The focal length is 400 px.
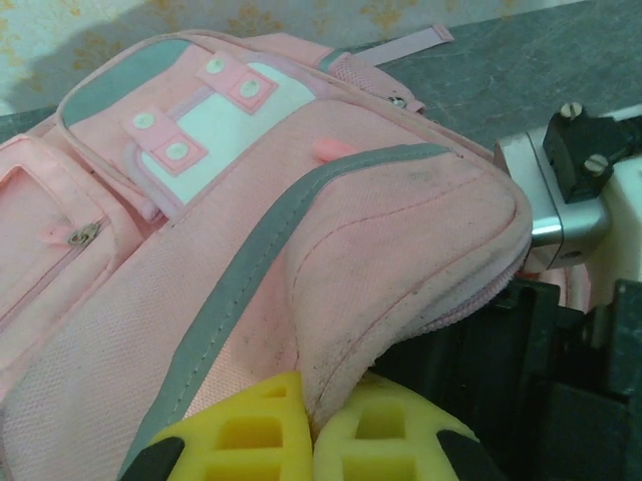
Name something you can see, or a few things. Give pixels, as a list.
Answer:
- pink backpack (300, 200)

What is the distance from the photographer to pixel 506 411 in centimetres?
8.9

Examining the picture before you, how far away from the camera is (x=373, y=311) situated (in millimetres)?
78

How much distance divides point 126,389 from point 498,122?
14.79 inches

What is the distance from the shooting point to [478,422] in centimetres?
9.0

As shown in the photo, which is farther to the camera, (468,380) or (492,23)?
(492,23)

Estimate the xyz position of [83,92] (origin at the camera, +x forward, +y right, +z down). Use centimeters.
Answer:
(28.1, -16.7, -10.7)

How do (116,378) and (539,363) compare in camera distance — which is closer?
(539,363)

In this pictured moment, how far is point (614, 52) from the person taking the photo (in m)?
0.412

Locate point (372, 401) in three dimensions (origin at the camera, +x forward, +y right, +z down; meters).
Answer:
(0.073, 0.011, 0.030)

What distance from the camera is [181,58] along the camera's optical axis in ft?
0.910

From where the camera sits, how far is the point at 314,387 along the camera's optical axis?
0.072 meters

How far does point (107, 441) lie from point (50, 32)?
36.6 cm

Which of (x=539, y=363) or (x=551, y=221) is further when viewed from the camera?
(x=551, y=221)

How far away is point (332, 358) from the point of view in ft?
0.243

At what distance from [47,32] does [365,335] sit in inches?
16.32

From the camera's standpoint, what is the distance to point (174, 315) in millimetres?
153
